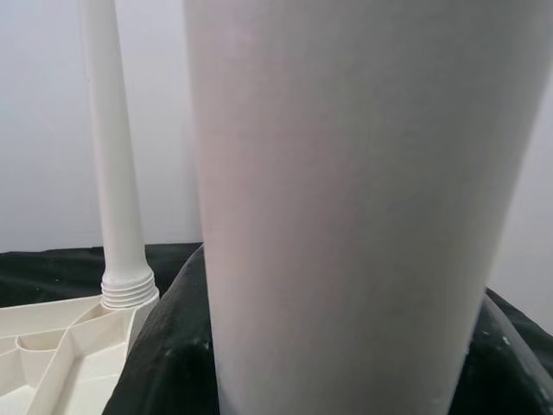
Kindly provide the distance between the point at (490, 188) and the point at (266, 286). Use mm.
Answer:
39
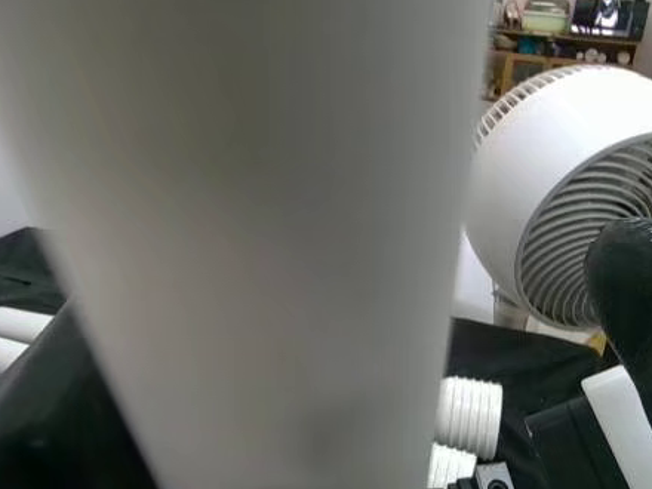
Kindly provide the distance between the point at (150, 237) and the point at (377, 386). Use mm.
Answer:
28
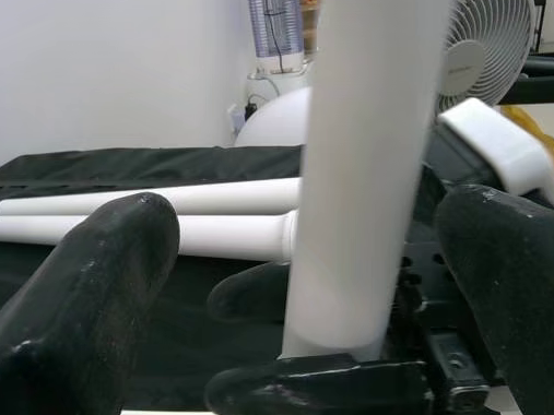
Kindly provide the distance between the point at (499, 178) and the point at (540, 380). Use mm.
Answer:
77
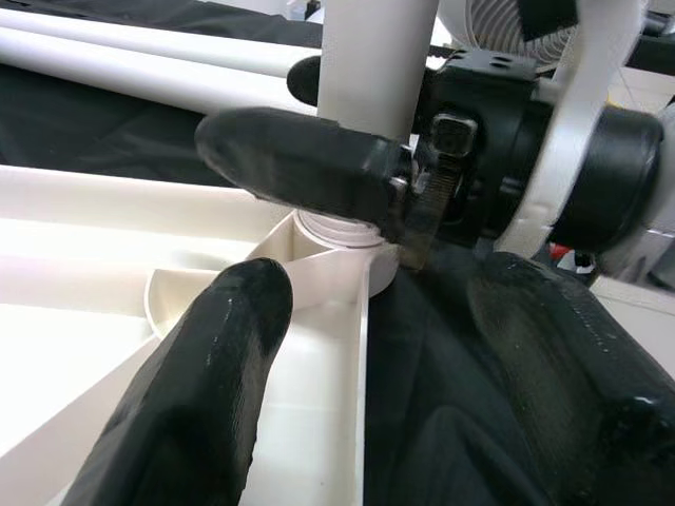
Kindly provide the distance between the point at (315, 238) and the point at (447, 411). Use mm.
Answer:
88
